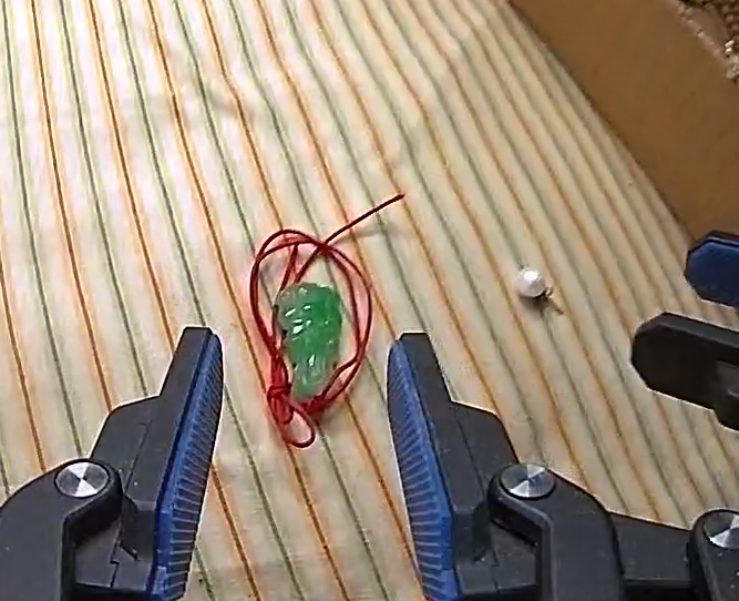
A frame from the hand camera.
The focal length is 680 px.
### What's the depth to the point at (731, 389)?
4.8 inches.

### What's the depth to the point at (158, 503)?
3.1 inches.

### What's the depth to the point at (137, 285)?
6.4 inches.

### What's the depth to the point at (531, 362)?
7.5 inches.

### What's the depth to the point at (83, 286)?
6.2 inches.

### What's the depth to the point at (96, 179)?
6.6 inches.

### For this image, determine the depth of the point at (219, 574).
5.7 inches.

